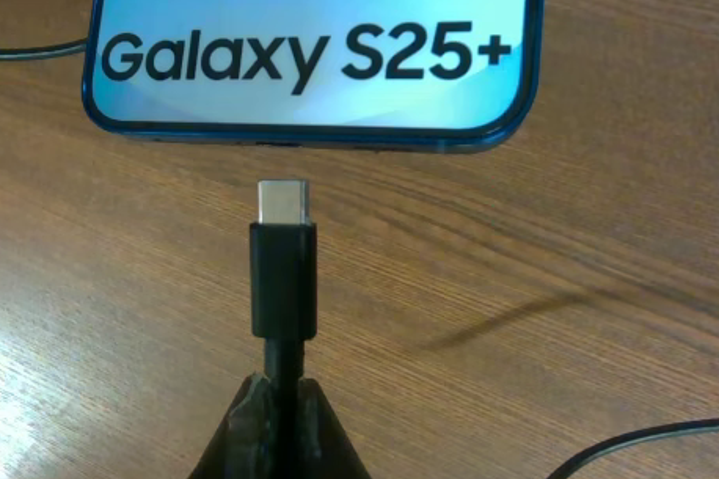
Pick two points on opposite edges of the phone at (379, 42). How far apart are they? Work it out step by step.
True size ~ 7.7 cm
Edge pixels: (88, 42), (539, 42)
Size in the image = 539 - 88 = 451 px
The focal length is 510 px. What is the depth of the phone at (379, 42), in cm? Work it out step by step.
Depth = focal length * true size / size in the image = 510 * 7.7 / 451 = 8.7 cm
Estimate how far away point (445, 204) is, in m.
0.303
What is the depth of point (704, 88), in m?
0.284
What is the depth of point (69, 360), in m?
0.335
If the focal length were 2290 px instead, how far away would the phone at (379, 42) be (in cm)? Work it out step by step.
Depth = focal length * true size / size in the image = 2290 * 7.7 / 451 = 39.1 cm
